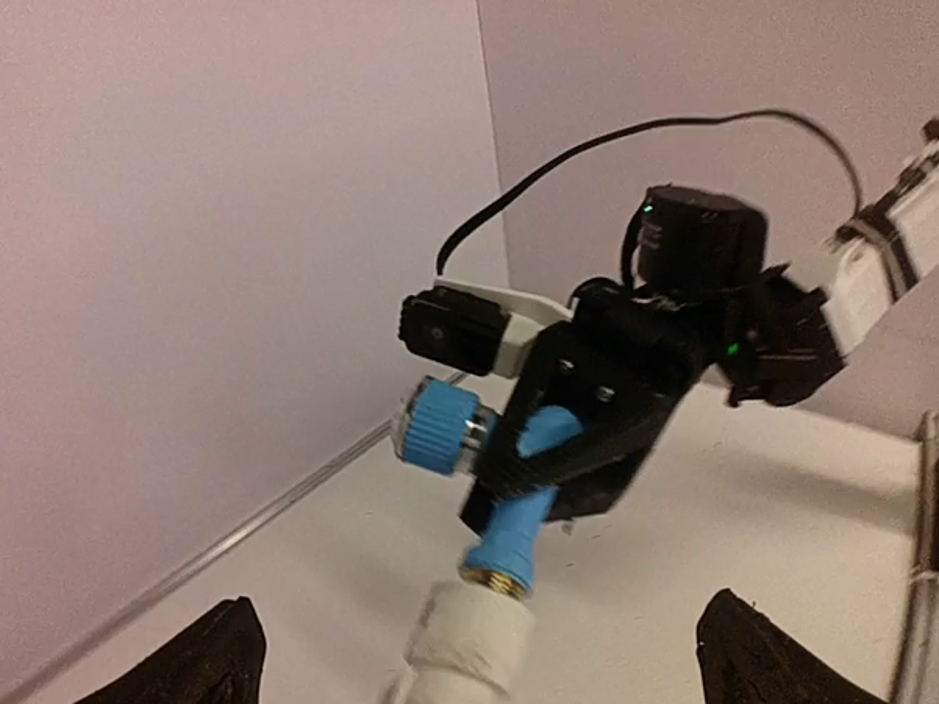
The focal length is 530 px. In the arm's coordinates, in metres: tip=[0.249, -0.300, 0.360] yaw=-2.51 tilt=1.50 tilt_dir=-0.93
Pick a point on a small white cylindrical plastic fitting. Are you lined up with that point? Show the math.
Small white cylindrical plastic fitting: pixel (466, 647)
Going straight down, the gripper lands: below the picture
Error right in the picture: about -0.013 m
Error up in the picture: about 0.023 m
Picture right, in the arm's axes = (cos(yaw), sin(yaw)) = (cos(-2.51), sin(-2.51)) = (-0.807, -0.590)
Picture up, in the arm's axes = (-sin(yaw), cos(yaw)) = (0.590, -0.807)
Move = error right * picture right + error up * picture up = -0.013 * (-0.807, -0.590) + 0.023 * (0.590, -0.807) = (0.024, -0.011) m
New position = tip + move = (0.249, -0.300) + (0.024, -0.011) = (0.273, -0.311) m
Distance to move = sqrt(0.024^2 + (-0.011)^2) = 0.026 m
Lined up (within 0.02 m)? 0.026 >= 0.02, so no
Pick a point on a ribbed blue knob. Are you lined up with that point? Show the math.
Ribbed blue knob: pixel (442, 411)
Going straight down, the gripper lands: below the picture
Error right in the picture: about -0.021 m
Error up in the picture: about 0.109 m
Picture right, in the arm's axes = (cos(yaw), sin(yaw)) = (cos(-2.51), sin(-2.51)) = (-0.807, -0.590)
Picture up, in the arm's axes = (-sin(yaw), cos(yaw)) = (0.590, -0.807)
Move = error right * picture right + error up * picture up = -0.021 * (-0.807, -0.590) + 0.109 * (0.590, -0.807) = (0.081, -0.076) m
New position = tip + move = (0.249, -0.300) + (0.081, -0.076) = (0.330, -0.376) m
Distance to move = sqrt(0.081^2 + (-0.076)^2) = 0.111 m
Lined up (within 0.02 m)? 0.111 >= 0.02, so no
